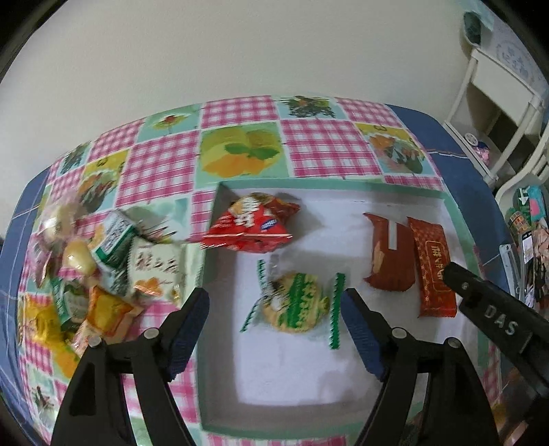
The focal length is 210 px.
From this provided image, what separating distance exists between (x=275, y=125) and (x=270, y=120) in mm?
16

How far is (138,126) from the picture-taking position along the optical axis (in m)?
0.294

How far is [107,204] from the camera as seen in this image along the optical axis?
23.1cm

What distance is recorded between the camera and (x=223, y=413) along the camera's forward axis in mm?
130

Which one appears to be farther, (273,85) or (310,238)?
(273,85)

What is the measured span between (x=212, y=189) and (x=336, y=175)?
0.152m

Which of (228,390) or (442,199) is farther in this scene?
(442,199)

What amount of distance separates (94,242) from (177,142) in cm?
18.6

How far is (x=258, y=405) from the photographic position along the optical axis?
0.135 m

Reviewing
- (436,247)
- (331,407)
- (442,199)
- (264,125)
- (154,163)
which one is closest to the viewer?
(331,407)

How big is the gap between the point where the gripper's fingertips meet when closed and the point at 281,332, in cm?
5.9

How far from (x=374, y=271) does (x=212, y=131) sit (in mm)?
282

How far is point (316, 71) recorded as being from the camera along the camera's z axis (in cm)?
29.8

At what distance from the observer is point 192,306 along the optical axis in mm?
91

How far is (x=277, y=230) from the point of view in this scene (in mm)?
161

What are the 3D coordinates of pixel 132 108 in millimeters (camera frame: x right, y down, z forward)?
(-273, -247, 286)

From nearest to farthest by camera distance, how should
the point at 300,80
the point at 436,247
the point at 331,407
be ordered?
the point at 331,407 → the point at 436,247 → the point at 300,80

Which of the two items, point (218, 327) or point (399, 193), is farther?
point (399, 193)

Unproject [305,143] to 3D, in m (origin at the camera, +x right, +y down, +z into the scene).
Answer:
(0.044, -0.126, 0.268)

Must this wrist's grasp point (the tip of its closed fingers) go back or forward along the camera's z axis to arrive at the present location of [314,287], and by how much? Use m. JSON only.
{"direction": "forward", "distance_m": 0.030}

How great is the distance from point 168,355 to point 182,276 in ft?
0.400

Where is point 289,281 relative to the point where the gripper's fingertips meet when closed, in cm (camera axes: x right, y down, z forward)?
(1.3, 0.1, 3.4)

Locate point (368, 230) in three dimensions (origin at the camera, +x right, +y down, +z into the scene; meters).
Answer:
(0.101, -0.006, 0.210)

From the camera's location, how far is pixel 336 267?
7.58 inches

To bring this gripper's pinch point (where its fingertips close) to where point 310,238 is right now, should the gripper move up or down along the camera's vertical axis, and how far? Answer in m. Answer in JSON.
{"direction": "up", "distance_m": 0.032}

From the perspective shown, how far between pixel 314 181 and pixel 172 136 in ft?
0.776

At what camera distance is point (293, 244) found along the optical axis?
0.203 metres
